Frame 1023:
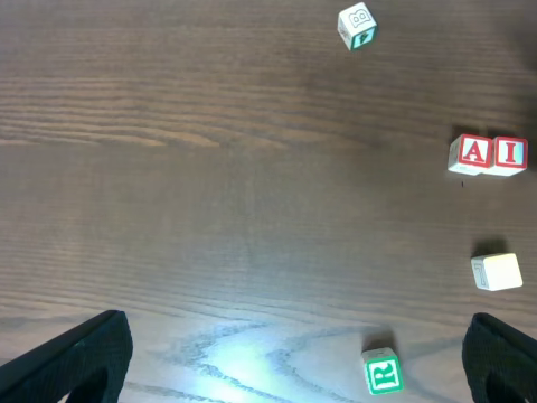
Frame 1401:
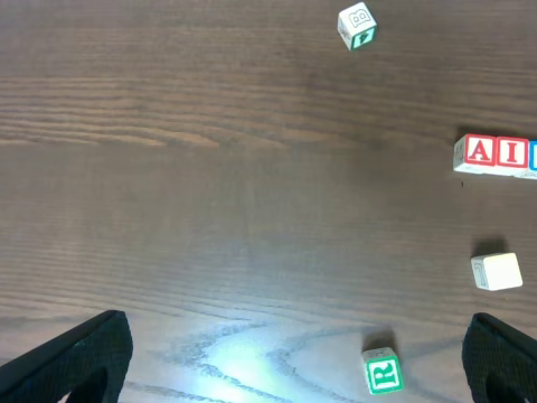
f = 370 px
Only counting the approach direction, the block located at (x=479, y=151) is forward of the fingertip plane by 26.0 centimeters.
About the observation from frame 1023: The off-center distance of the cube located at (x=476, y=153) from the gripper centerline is 17.3 centimeters right.
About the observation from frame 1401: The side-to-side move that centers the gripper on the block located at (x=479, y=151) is 17.7 centimeters right.
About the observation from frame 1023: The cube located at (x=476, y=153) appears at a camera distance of 34.4 centimeters.
